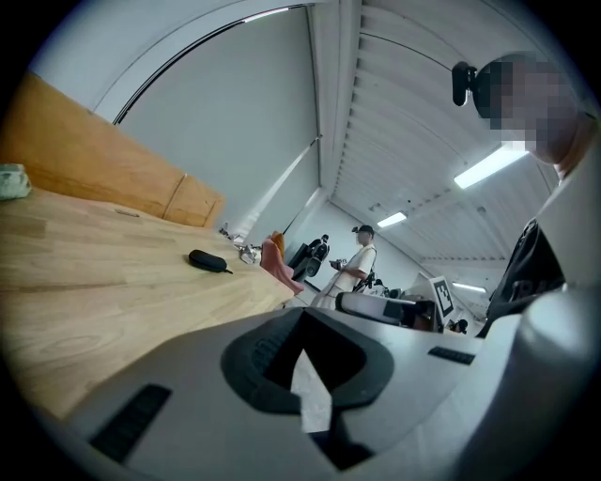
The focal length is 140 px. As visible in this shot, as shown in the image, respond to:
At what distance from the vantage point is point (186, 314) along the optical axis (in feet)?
0.87

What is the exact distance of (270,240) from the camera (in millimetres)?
1606

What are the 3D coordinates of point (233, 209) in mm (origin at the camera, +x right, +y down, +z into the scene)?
(-743, -313, 1473)

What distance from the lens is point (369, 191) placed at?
297.2 centimetres

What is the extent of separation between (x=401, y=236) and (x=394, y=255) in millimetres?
760

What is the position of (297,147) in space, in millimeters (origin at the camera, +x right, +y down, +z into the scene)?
(-43, -1226, 1737)

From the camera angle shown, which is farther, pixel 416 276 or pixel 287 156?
pixel 416 276

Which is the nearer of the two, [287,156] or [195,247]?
[195,247]

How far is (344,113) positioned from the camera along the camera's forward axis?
1462 millimetres

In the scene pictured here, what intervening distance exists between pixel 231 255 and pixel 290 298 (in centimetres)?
43.8

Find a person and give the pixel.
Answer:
(355,264)

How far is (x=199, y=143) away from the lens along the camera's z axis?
2.295ft

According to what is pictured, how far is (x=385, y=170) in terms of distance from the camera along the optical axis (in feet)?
6.96

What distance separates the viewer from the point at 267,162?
1.46 metres

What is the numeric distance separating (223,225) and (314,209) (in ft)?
8.84

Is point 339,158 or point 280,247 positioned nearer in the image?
point 280,247

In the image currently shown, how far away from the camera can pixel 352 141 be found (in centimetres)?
202.9

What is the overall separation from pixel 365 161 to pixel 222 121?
2372 millimetres
